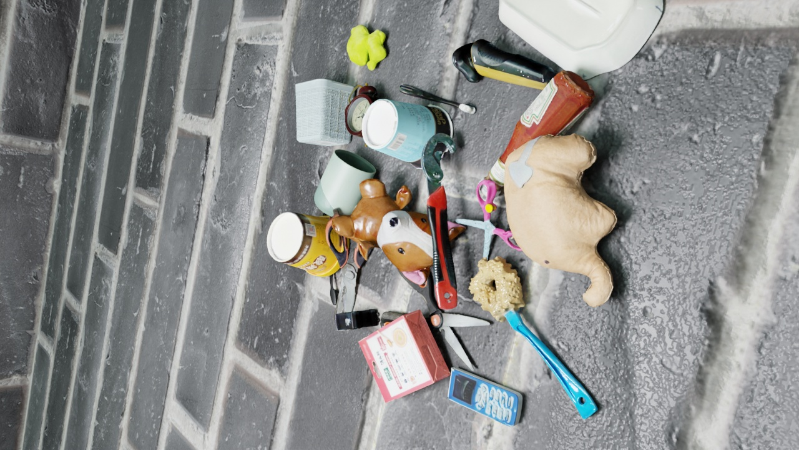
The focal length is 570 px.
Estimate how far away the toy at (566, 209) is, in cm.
74.4
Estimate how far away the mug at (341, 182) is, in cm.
104.6
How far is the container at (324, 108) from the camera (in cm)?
109.9
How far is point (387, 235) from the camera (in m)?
0.860
